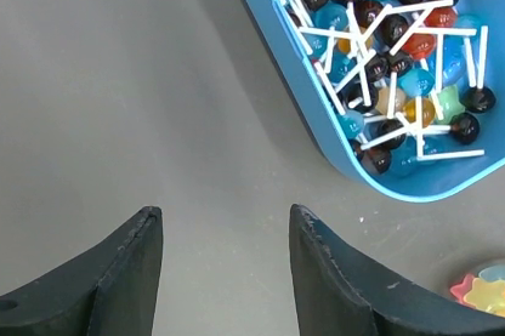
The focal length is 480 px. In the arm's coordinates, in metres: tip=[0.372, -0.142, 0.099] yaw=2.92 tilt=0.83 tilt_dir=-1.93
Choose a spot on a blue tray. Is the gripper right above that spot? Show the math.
Blue tray: pixel (445, 183)
Going straight down, the gripper lands at: (200, 189)
Error right in the image: about 0.106 m
Error up in the image: about 0.003 m
Image right, in the arm's axes = (cos(yaw), sin(yaw)) = (cos(2.92), sin(2.92)) = (-0.976, 0.220)
Image up, in the arm's axes = (-sin(yaw), cos(yaw)) = (-0.220, -0.976)
Move = error right * image right + error up * image up = 0.106 * (-0.976, 0.220) + 0.003 * (-0.220, -0.976) = (-0.104, 0.020) m
Goal = tip + move = (0.372, -0.142) + (-0.104, 0.020) = (0.268, -0.122) m
Distance to move = sqrt((-0.104)^2 + 0.020^2) = 0.106 m
Lined up (within 0.02 m)? 0.106 >= 0.02, so no
